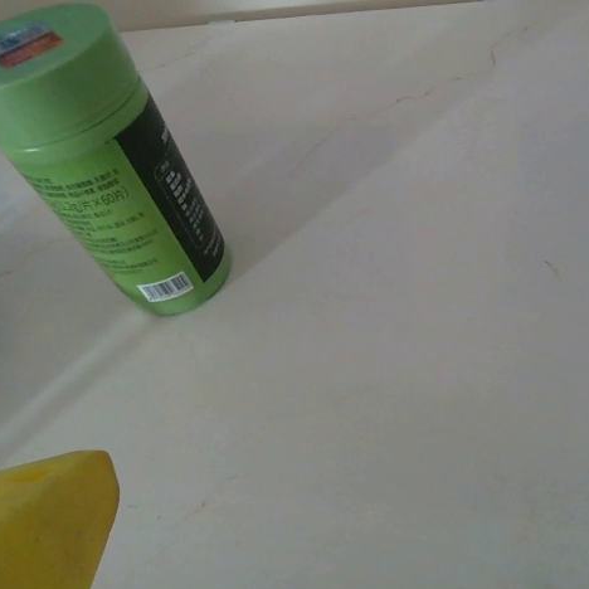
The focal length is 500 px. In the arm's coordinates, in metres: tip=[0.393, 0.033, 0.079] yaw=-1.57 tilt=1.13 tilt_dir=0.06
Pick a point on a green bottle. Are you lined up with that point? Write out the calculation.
Green bottle: at (49, 81)
Going straight down, the gripper lands at: (389, 550)
Gap right in the image ~ -0.079 m
Gap up in the image ~ 0.096 m
Image right, in the arm's axes = (cos(yaw), sin(yaw)) = (cos(-1.57), sin(-1.57)) = (0.001, -1.000)
Image up, in the arm's axes = (-sin(yaw), cos(yaw)) = (1.000, 0.001)
Move = gap right * image right + gap up * image up = -0.079 * (0.001, -1.000) + 0.096 * (1.000, 0.001) = (0.096, 0.079) m
Goal = tip + move = (0.393, 0.033) + (0.096, 0.079) = (0.489, 0.112) m
Distance to move = sqrt(0.096**2 + 0.079**2) = 0.124 m
Lined up (within 0.02 m)? 0.124 >= 0.02, so no
